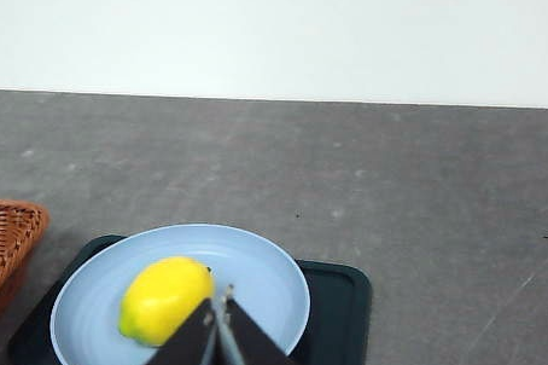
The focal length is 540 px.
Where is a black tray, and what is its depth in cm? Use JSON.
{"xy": [330, 348], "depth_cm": 40.1}
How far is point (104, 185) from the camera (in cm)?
62.0
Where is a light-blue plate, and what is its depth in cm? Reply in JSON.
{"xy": [99, 357], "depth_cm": 40.2}
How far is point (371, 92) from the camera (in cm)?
73.6
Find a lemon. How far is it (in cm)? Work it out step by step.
Pixel: (168, 290)
Edge pixels: (124, 334), (198, 261)
Size in the image = √((198 - 124)² + (334 - 261)²) = 104 px
Real size ≈ 7.5 cm
Depth = focal length × real size / size in the image = 540 × 7.5 / 104 = 38.9 cm
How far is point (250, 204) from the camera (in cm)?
56.8
